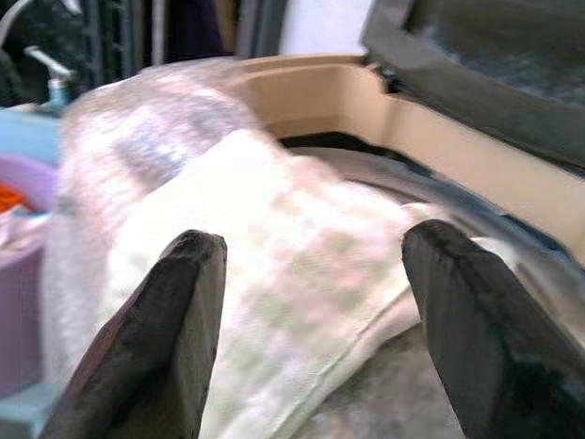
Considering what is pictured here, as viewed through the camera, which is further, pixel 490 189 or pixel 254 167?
pixel 490 189

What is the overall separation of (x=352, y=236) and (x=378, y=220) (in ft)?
0.051

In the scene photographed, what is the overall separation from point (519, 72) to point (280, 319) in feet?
1.355

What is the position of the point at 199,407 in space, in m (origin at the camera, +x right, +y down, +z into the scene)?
(-0.018, 0.037, 0.075)

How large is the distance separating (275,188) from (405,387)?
0.099m

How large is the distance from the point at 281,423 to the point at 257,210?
87mm

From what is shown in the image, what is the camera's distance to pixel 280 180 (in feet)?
0.597

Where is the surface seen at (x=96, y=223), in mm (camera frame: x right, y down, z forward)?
(-127, 3, 245)

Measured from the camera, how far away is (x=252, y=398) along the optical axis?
0.130 metres

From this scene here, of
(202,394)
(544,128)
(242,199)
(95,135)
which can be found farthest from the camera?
(544,128)

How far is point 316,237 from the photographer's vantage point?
149 mm

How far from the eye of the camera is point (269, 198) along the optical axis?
17.5 centimetres

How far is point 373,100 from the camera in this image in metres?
0.510

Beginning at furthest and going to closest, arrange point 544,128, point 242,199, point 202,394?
point 544,128 > point 242,199 > point 202,394

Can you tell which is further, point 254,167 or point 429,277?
point 254,167

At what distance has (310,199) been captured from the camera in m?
0.168

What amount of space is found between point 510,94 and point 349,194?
33.5cm

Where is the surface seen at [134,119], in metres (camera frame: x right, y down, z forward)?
(-0.114, -0.073, 0.271)

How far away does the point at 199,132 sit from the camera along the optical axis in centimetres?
24.7

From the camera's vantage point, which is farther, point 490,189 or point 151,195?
point 490,189

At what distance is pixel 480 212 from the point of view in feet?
1.590

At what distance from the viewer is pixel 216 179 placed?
202 mm

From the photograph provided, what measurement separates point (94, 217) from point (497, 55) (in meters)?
0.435
